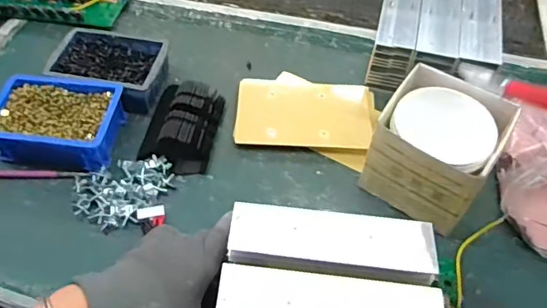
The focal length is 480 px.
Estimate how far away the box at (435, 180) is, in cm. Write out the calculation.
Edge pixels: (466, 82), (401, 212)
Actual size ≈ 15.1 cm
Size in pixels = √((466 − 401)² + (212 − 82)²) = 145 px
Distance from the camera = focal length × actual size / size in pixels = 480 × 15.1 / 145 = 50.0 cm
